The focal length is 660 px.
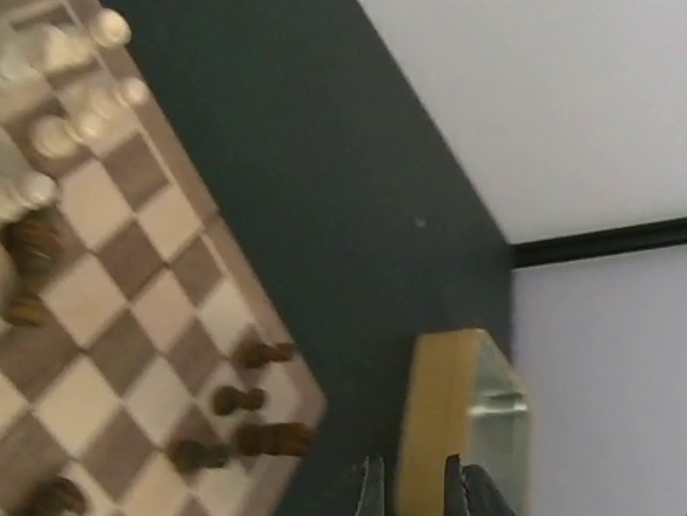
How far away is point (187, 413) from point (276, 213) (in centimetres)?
16.9

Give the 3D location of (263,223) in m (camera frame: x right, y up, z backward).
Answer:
(-0.051, 0.022, -0.432)

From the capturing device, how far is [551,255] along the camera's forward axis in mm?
963

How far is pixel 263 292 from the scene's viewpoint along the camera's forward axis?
0.381 m

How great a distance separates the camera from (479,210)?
0.848 m

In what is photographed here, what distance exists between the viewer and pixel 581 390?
2.807 feet

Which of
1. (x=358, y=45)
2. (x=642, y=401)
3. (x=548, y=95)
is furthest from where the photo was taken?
(x=642, y=401)

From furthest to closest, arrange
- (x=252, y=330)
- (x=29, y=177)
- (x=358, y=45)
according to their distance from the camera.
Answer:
(x=358, y=45) > (x=252, y=330) > (x=29, y=177)

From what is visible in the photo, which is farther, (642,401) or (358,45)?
(642,401)

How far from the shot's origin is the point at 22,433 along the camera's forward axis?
24.8 centimetres

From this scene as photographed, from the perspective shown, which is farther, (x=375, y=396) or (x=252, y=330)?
(x=375, y=396)

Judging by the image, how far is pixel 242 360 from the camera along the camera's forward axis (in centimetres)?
35.7

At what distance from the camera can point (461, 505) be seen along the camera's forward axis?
7.4 centimetres

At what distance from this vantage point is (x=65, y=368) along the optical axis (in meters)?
0.267

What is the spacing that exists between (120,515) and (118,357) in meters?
0.065

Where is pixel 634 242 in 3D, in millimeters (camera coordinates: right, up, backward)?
(421, 23, -906)

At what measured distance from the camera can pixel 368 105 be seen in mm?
598

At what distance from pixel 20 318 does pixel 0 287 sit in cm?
1.7

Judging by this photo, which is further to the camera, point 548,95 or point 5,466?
point 548,95

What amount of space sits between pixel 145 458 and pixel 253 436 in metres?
0.064

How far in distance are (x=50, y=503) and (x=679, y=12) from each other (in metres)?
0.654

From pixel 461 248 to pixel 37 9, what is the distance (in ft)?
1.801

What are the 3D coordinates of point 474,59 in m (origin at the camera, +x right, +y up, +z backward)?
(0.143, 0.215, -0.700)
